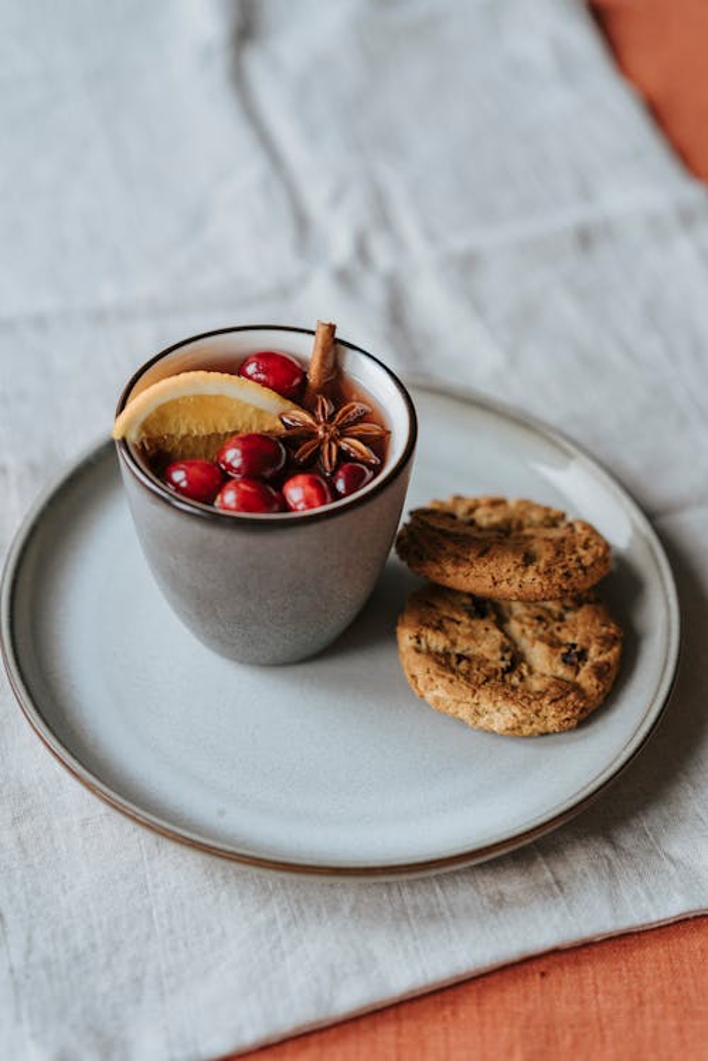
<question>Looking at this photo, what's the depth of the cookie at column 510, row 658? A rough figure will do.</question>
<answer>Approx. 56 cm</answer>
<question>Is the orange slice nearer than 90 cm to the camera or not?</question>
<answer>Yes</answer>
<question>Distance, the spot at pixel column 514, row 781 to the cookie at column 510, row 658? A rough figure will do.</question>
<answer>Approx. 4 cm</answer>
<question>Can you tell how far the star anise is from the camera? A rough figure will do.</question>
<answer>Approx. 55 cm</answer>
